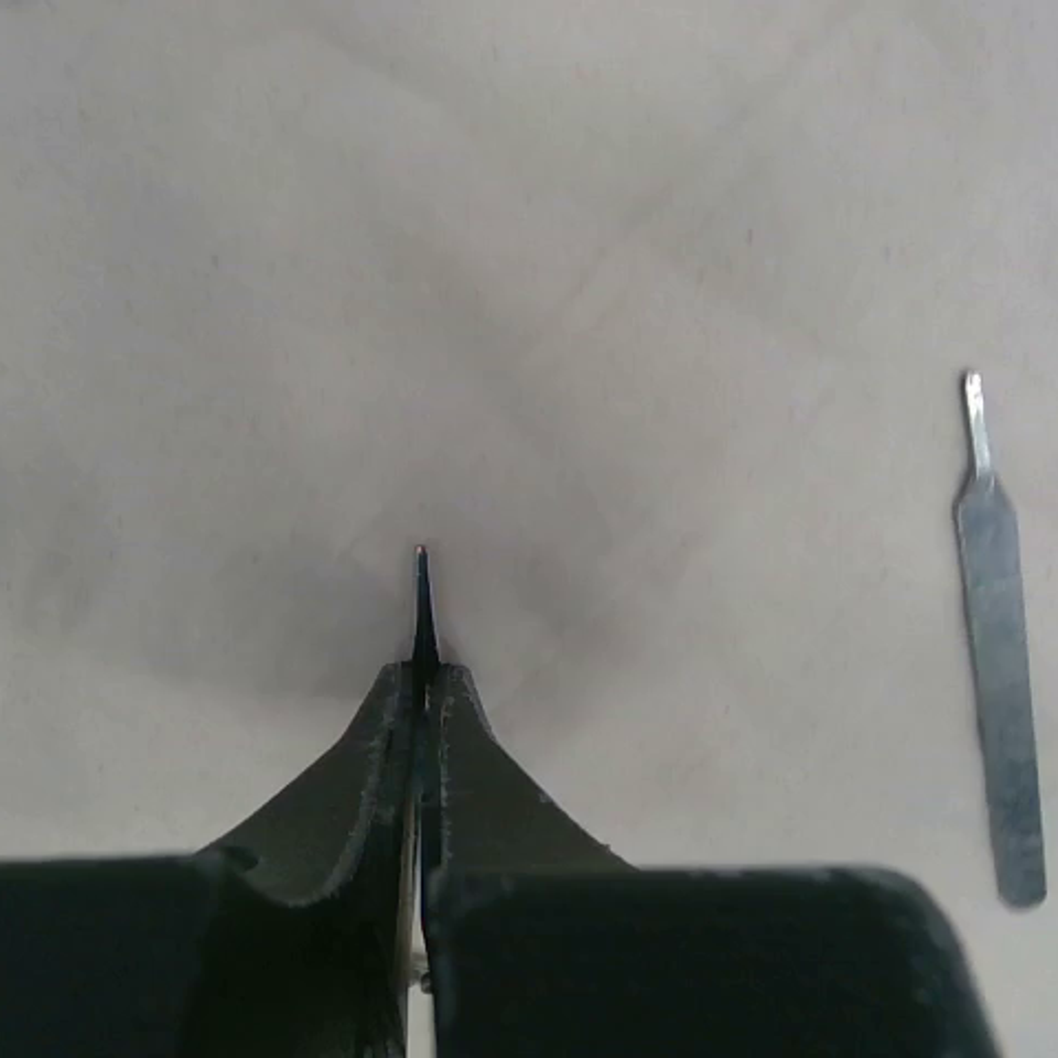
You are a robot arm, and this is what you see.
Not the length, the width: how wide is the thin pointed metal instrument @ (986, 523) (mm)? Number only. 10
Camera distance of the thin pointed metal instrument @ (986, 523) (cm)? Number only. 14.4
